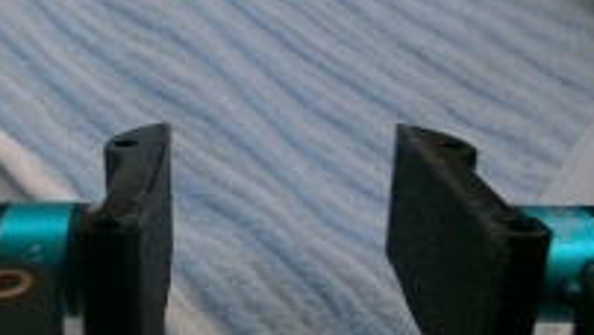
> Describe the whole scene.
A blue and white striped, fluffy cloth fills most of the view. Two dark gripper fingers reach in from the left and right, each with a shiny teal part beside it. Nothing is held between them.
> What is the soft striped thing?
It looks like a towel or a similar fluffy cloth.
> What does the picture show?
Two black gripper fingers with teal parts are held open above a blue and white striped cloth.
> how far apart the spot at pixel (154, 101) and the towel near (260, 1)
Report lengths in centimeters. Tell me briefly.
Just about 7.3 cm.
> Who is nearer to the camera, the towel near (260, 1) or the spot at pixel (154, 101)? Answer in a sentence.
The closer one is the spot at pixel (154, 101).
